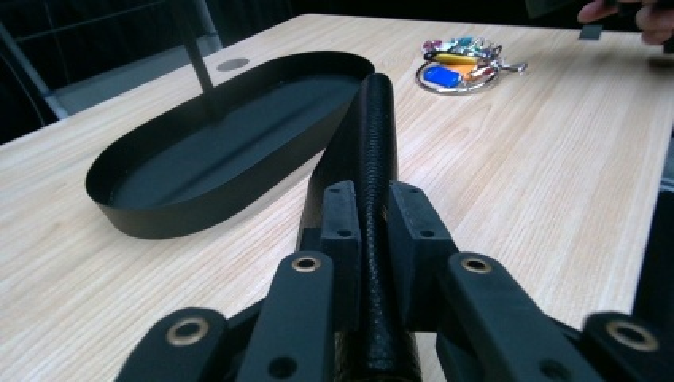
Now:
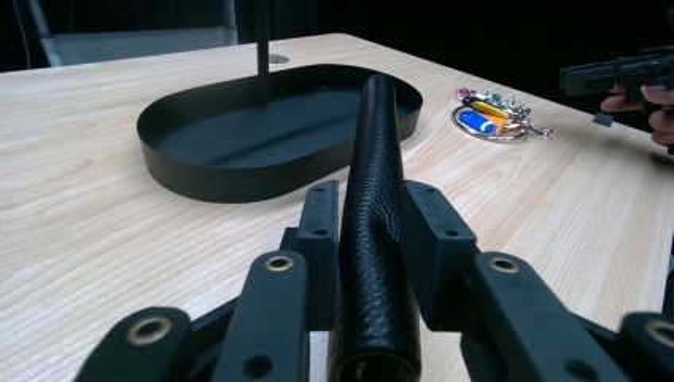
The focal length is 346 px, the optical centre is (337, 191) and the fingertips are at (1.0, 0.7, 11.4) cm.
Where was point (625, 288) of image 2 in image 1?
[602, 234]
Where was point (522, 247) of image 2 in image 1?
[485, 211]
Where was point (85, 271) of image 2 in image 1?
[51, 338]
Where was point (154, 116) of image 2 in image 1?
[104, 167]
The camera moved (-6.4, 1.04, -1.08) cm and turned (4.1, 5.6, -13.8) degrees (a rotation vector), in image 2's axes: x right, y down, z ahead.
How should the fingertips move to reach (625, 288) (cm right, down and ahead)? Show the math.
Same point in image 1: (602, 234)
Lens distortion: small
With the camera's turn undone = (602, 234) rotated by (-4.1, -5.6, 13.8) degrees = (537, 311)
Parallax in x = 537 - 625 = -88 px
Pixels from centre = 537 - 337 = 200 px
Depth = (focal length × move right - pixels from centre × move ahead) / parallax = (346 × (-6.4) - 200 × (-1.08)) / (-88) = (-2214.4 - (-216)) / (-88) = -1998.4 / (-88) = 22.7 cm
Right of the camera ≈ 19.1 cm
Down from the camera ≈ 6.4 cm
From the fingertips = (right, down, depth) - fingertips = (19.1, 6.4, 22.7) - (1.0, 0.7, 11.4) = (18.1, 5.7, 11.3) cm
Would the fingertips close on that exact spot? no
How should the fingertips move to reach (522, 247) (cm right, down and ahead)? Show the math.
Same point in image 1: (485, 211)
Lens distortion: small
With the camera's turn undone = (485, 211) rotated by (-4.1, -5.6, 13.8) degrees = (436, 265)
Parallax in x = 436 - 522 = -86 px
Pixels from centre = 436 - 337 = 99 px
Depth = (focal length × move right - pixels from centre × move ahead) / parallax = (346 × (-6.4) - 99 × (-1.08)) / (-86) = (-2214.4 - (-106.92)) / (-86) = -2107.48 / (-86) = 24.5 cm
Right of the camera = (x - centre x) × depth / focal length = (522 - 337) × 24.5 / 346 = 13.1 cm
Down from the camera = (y - centre y) × depth / focal length = (247 - 191) × 24.5 / 346 = 4.0 cm
From the fingertips = (right, down, depth) - fingertips = (13.1, 4.0, 24.5) - (1.0, 0.7, 11.4) = (12.1, 3.3, 13.1) cm
Would the fingertips close on that exact spot? no
